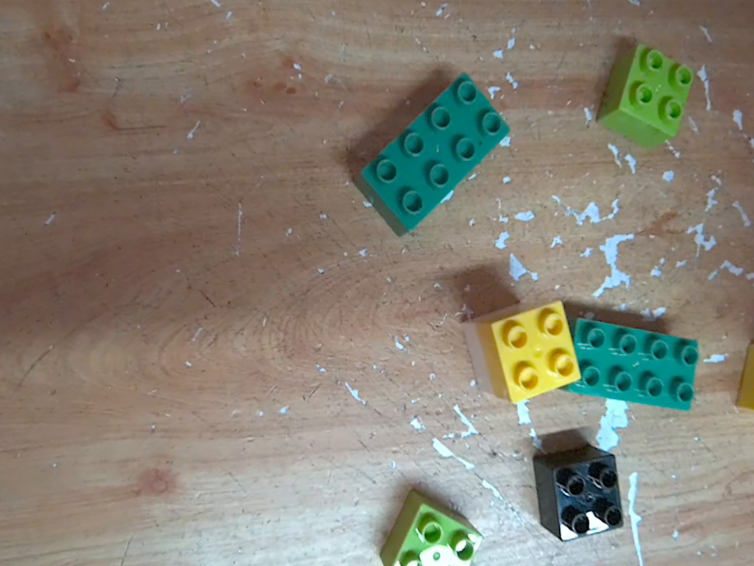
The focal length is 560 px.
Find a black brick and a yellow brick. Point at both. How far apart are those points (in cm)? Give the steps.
Black brick: pixel (576, 494), depth: about 24.4 cm
Yellow brick: pixel (533, 350), depth: about 22.3 cm
Difference in the image plane: about 6.5 cm
Depth difference = 24.4 - 22.3 = 2.1 cm
Straight-line distance = sqrt(difference in the image plane^2 + depth difference^2) = sqrt(6.5^2 + 2.1^2) = 6.8 cm
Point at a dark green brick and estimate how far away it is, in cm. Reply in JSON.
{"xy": [636, 363], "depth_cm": 25.4}
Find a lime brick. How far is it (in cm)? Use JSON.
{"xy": [431, 545], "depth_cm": 23.0}
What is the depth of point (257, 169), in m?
0.241
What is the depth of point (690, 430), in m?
0.281
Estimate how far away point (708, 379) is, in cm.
28.4
